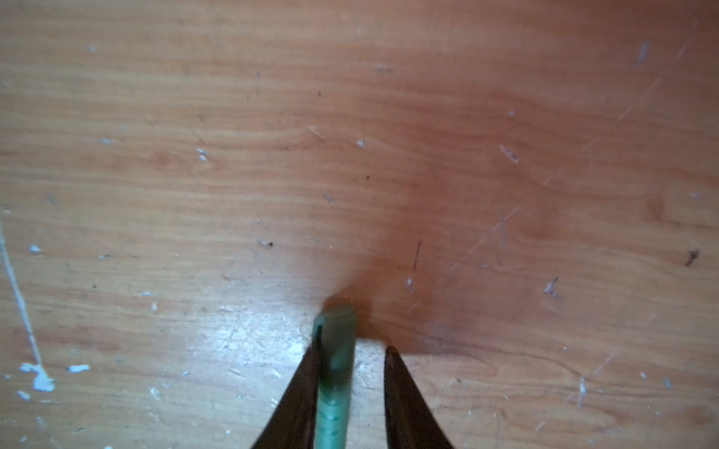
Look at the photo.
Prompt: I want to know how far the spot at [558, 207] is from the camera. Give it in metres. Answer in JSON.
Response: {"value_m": 0.088}

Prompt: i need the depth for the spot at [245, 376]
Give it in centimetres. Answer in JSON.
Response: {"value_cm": 10.8}

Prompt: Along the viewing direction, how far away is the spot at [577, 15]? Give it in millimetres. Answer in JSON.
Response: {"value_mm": 77}

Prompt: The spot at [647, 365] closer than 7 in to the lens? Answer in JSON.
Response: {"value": true}

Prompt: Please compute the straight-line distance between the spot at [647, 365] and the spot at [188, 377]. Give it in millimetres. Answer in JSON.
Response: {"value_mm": 185}

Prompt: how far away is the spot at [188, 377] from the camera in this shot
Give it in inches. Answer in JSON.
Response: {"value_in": 4.3}

